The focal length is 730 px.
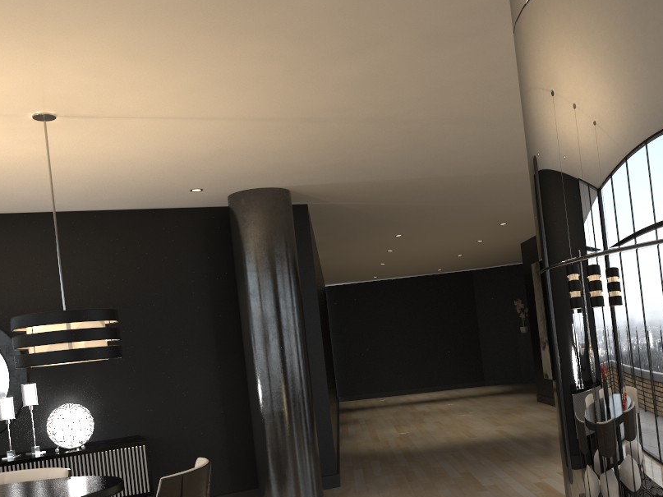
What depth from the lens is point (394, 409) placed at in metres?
13.5

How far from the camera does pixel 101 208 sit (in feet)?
20.6

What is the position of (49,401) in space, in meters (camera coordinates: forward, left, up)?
(5.93, 2.34, -1.27)

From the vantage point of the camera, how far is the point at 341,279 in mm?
15789

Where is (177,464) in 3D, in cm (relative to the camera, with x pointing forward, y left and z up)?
(621, 135, -190)

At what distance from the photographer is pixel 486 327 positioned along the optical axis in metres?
16.8

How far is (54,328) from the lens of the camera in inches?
143

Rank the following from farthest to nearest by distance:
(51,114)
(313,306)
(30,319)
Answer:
(313,306), (51,114), (30,319)

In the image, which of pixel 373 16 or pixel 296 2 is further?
pixel 373 16

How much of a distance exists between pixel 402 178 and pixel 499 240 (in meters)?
5.76

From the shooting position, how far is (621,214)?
1402mm

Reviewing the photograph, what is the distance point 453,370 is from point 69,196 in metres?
12.4

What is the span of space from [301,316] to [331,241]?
369cm

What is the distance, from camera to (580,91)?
1.50m

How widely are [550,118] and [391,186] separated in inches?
203

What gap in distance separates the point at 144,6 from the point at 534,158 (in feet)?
6.02

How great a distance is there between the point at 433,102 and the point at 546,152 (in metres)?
2.91

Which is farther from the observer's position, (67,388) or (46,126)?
(67,388)

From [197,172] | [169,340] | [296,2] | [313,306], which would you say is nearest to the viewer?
[296,2]

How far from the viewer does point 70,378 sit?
19.7 ft

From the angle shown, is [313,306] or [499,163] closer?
[499,163]

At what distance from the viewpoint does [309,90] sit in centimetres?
404

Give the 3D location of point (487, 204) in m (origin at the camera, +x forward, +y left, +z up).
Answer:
(8.25, -1.75, 0.49)
